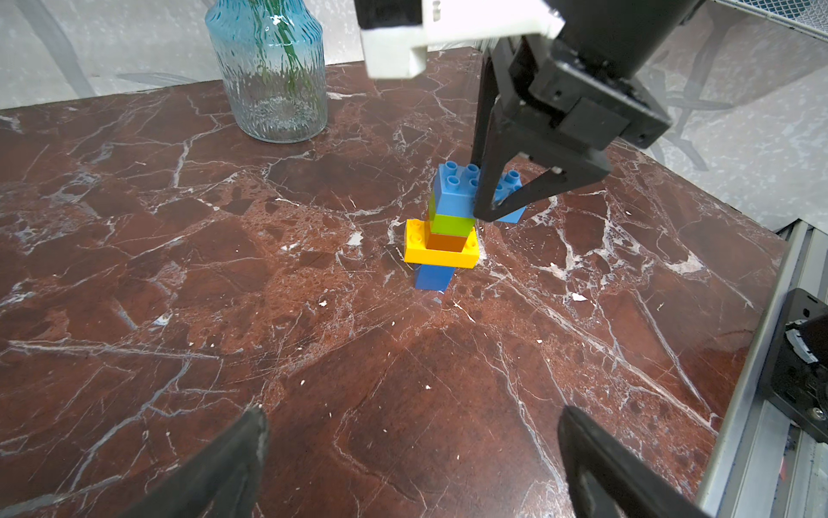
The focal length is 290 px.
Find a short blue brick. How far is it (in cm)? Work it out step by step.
Pixel: (432, 276)
Edge pixels: (416, 276), (451, 279)
Span in pixels = √((451 - 416)² + (279 - 276)²) = 35 px
True span ≈ 3.3 cm
Distance = focal length · true span / span in pixels = 290 · 3.3 / 35 = 27.3 cm
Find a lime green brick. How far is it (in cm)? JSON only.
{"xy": [450, 225], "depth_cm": 22.9}
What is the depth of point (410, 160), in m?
0.412
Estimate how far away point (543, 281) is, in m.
0.320
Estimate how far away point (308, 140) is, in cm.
39.9
